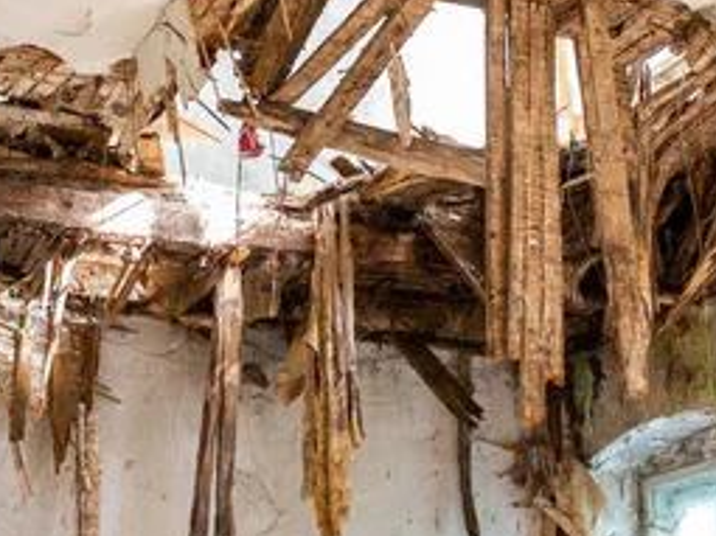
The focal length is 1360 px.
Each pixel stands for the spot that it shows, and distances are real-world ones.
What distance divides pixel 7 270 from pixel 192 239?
92 cm

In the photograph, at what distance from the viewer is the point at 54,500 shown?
19.4 ft

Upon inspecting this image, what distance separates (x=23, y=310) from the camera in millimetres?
5686

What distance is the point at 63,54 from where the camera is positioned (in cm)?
393

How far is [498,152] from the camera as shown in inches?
144

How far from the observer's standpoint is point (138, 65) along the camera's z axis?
391 centimetres

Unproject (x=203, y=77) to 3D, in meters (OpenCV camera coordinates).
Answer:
(-0.44, -0.54, 3.81)

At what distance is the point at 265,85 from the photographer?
406 cm

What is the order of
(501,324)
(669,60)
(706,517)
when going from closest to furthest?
(501,324) < (669,60) < (706,517)

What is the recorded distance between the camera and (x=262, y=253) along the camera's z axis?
5.35 meters

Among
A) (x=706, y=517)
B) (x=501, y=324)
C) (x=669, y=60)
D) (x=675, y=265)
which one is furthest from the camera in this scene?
(x=706, y=517)

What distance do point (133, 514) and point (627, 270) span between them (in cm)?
315

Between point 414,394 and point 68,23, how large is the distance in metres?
3.48

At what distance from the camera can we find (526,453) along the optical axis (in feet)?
22.4

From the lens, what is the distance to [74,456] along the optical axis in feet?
19.5

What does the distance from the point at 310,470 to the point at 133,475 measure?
1586 mm

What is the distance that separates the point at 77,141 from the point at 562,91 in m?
1.98

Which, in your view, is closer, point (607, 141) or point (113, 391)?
point (607, 141)

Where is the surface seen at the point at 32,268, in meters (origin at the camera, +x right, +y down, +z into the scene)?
(-1.31, 0.00, 5.49)

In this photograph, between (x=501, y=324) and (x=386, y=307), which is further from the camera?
(x=386, y=307)

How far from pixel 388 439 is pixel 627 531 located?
1.25 meters

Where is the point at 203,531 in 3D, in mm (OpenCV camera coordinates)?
(-536, 912, 4788)

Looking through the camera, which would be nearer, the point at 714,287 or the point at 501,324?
the point at 501,324
